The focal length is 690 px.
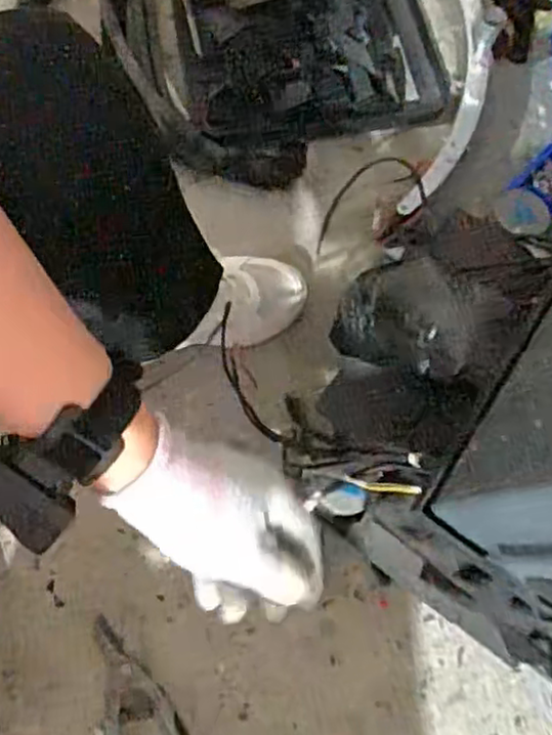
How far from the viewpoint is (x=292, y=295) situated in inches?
30.49

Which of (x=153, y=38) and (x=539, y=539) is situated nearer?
(x=539, y=539)

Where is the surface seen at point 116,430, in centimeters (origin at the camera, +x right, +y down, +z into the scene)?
(-7.8, 2.7, 32.9)

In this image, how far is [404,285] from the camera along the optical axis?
1.605 ft

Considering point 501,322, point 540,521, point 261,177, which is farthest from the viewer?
point 261,177

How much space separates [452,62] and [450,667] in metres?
0.712

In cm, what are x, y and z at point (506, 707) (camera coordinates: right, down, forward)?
(21.2, 31.6, 76.1)

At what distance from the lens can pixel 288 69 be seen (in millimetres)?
822

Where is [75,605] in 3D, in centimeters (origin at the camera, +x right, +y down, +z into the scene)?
(-21.4, 24.0, 74.1)

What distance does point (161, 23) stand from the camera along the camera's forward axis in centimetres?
84.7

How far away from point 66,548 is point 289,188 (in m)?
0.497

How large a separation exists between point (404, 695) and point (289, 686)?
111 mm

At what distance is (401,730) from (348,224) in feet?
1.729

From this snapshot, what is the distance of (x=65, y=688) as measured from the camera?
72.1cm

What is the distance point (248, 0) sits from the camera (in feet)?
2.700

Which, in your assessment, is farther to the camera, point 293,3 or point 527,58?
point 527,58

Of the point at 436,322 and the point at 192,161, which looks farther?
the point at 192,161

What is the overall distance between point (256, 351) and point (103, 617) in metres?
0.323

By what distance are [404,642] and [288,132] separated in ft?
1.909

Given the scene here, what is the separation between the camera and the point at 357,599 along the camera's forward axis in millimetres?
765

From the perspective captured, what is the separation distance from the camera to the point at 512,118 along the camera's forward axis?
0.926 m

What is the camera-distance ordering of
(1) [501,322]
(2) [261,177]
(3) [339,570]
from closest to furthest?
(1) [501,322]
(3) [339,570]
(2) [261,177]

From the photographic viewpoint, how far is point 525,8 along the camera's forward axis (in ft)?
3.124
